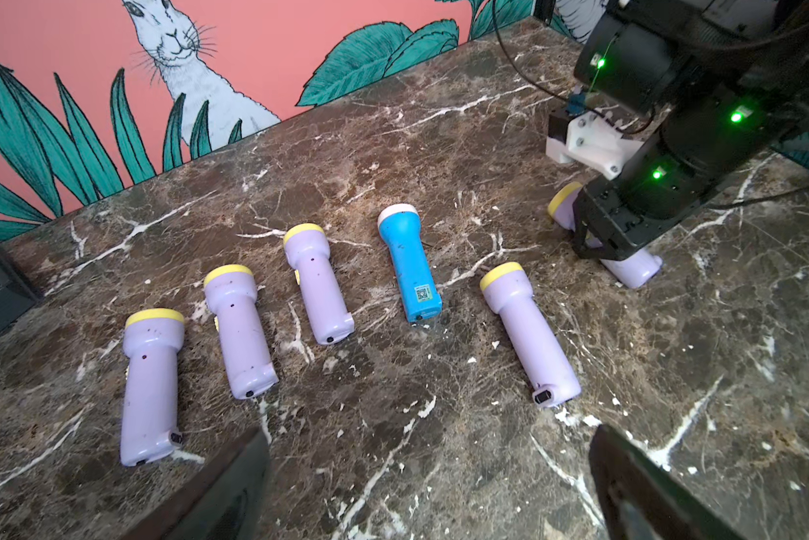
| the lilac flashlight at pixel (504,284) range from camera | 0.31 m |
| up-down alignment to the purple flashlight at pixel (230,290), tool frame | 0.09 m down |
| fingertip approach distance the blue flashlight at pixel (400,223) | 0.27 m |
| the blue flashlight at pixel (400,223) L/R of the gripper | Left |
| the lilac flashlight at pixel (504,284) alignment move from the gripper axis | 0.07 m to the right, 0.07 m down |
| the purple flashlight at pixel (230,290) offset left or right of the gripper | 0.19 m to the left |
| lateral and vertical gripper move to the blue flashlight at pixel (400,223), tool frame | 0.03 m to the left, 0.04 m down |
